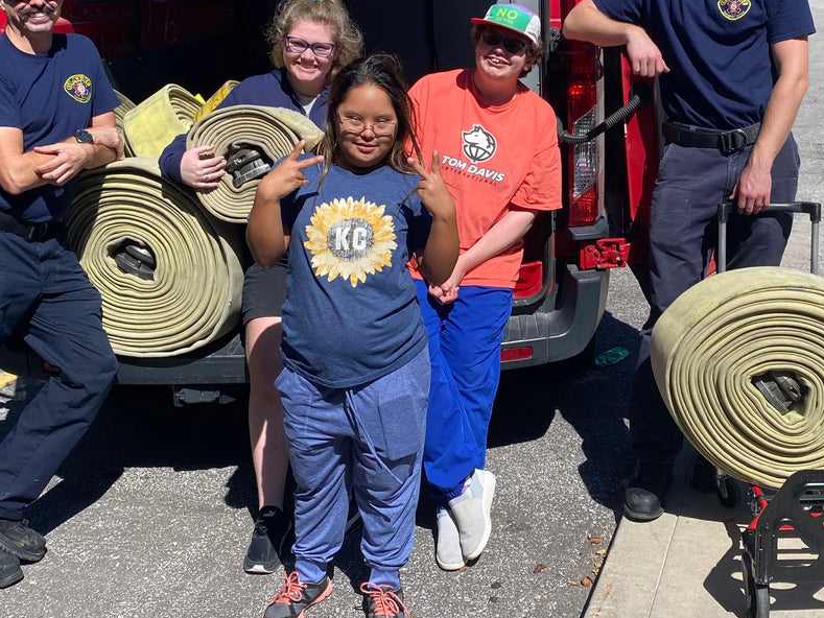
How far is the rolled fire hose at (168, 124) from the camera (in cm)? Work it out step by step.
Endpoints: (131, 153), (199, 95)
True size ≈ 29.5 cm
Size in pixels = √((199 − 131)² + (153 − 95)²) = 89 px
Focal length ≈ 1170 px
Distance = focal length × true size / size in pixels = 1170 × 29.5 / 89 = 387.8 cm
